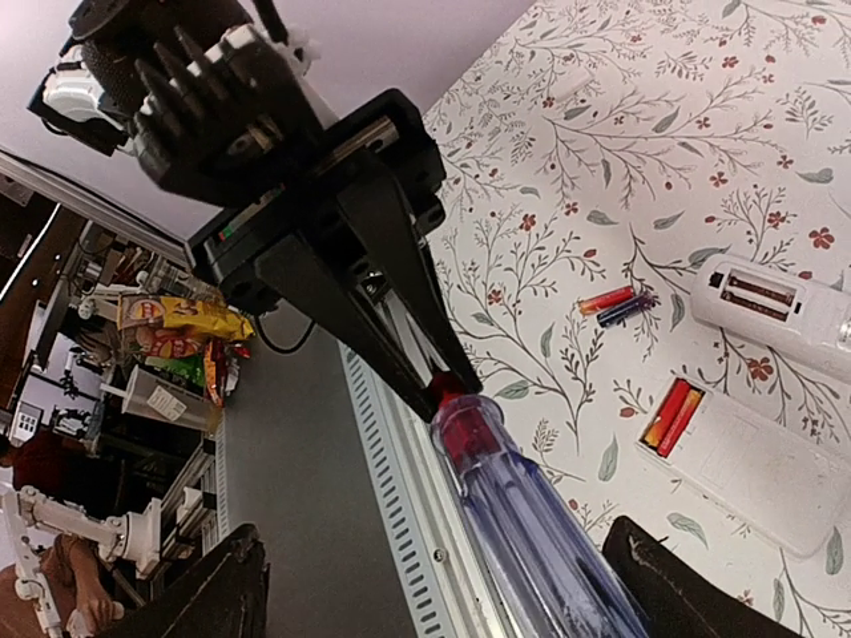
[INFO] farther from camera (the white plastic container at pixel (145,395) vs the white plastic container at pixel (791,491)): the white plastic container at pixel (145,395)
